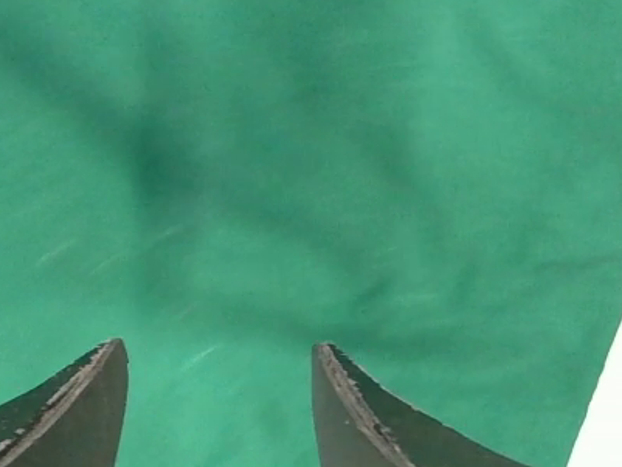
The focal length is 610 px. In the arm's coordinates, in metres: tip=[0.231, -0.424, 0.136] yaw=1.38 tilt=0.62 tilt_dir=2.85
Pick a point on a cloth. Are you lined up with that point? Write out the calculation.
Cloth: at (221, 137)
Going straight down, the gripper lands at: (212, 251)
Gap right in the picture: about 0.004 m
Gap up in the picture: about 0.048 m
Picture right, in the arm's axes = (cos(yaw), sin(yaw)) = (cos(1.38), sin(1.38)) = (0.190, 0.982)
Picture up, in the arm's axes = (-sin(yaw), cos(yaw)) = (-0.982, 0.190)
Move = gap right * picture right + gap up * picture up = 0.004 * (0.190, 0.982) + 0.048 * (-0.982, 0.190) = (-0.046, 0.013) m
Goal = tip + move = (0.231, -0.424) + (-0.046, 0.013) = (0.185, -0.411) m
Distance to move = sqrt((-0.046)^2 + 0.013^2) = 0.048 m
Lined up (within 0.02 m)? 0.048 >= 0.02, so no
